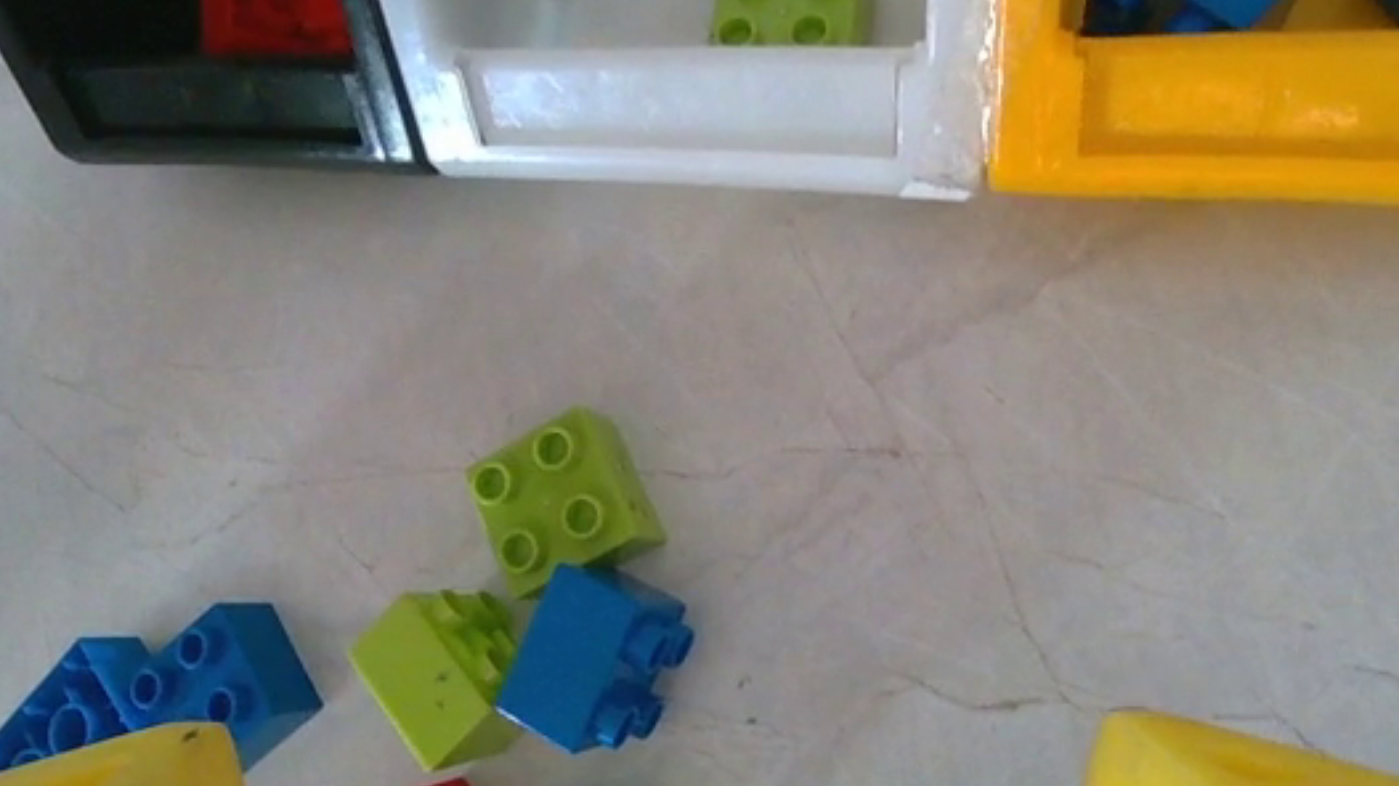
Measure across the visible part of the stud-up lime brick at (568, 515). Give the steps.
Actual size ≈ 3.0 cm
Endpoints: (532, 434), (589, 563)
Size in pixels = √((589 − 532)² + (563 − 434)²) = 141 px
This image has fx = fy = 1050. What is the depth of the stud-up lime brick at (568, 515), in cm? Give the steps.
Depth = focal length × actual size ÷ size in pixels = 1050 × 3.0 ÷ 141 = 22.3 cm
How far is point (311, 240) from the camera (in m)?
0.285
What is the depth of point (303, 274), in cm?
28.3
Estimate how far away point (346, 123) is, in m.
0.242
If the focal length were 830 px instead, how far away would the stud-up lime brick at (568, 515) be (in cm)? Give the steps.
Depth = focal length × actual size ÷ size in pixels = 830 × 3.0 ÷ 141 = 17.7 cm
